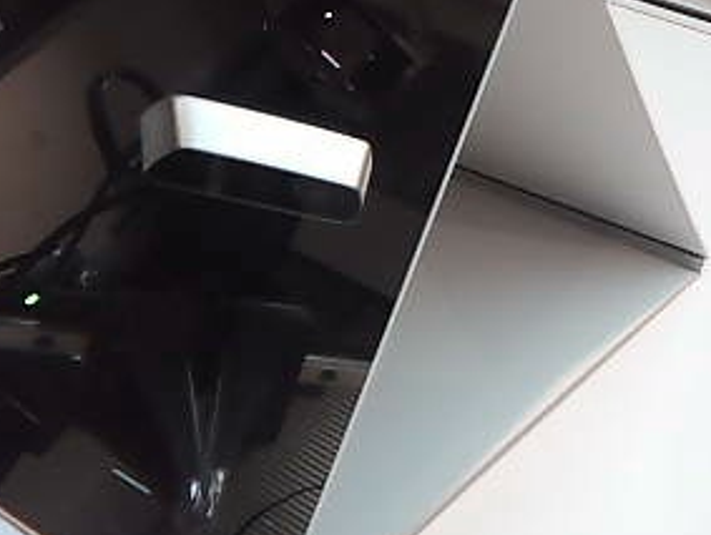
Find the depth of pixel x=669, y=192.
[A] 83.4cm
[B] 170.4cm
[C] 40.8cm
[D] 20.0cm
C

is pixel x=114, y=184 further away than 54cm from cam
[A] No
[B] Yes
A

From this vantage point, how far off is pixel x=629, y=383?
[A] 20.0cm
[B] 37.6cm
B

